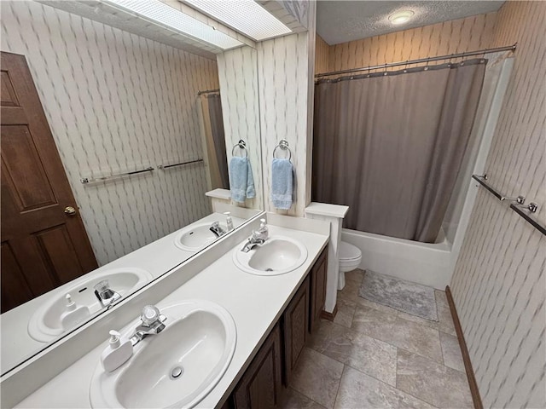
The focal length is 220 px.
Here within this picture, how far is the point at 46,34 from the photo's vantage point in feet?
2.03

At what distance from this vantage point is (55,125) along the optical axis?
654 mm

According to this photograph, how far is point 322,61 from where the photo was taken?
2.57 metres

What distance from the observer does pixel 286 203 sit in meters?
1.53

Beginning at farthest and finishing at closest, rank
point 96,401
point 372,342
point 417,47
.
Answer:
1. point 417,47
2. point 372,342
3. point 96,401

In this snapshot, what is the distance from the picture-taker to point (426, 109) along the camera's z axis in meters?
1.85

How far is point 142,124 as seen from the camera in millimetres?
890

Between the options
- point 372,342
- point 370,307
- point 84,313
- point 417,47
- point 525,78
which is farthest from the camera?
point 417,47

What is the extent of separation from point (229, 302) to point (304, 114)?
3.69 feet

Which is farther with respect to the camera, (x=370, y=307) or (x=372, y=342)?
(x=370, y=307)

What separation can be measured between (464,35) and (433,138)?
124cm

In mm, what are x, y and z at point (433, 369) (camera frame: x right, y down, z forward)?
(1049, 1077, 1446)

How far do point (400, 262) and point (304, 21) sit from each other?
2182 mm

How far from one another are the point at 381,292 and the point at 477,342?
0.78 metres

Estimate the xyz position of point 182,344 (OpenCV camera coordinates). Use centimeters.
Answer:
(-35, 55, 86)

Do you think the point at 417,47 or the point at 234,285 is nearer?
the point at 234,285

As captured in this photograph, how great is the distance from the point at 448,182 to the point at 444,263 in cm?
75

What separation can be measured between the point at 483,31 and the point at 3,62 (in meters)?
3.32

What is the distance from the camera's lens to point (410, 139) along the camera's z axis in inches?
77.2

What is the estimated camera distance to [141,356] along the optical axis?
0.74 metres

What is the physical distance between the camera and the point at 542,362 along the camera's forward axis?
0.83 m

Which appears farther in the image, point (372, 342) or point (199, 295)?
point (372, 342)

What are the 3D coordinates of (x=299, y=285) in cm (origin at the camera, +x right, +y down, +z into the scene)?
(13, 40, 111)
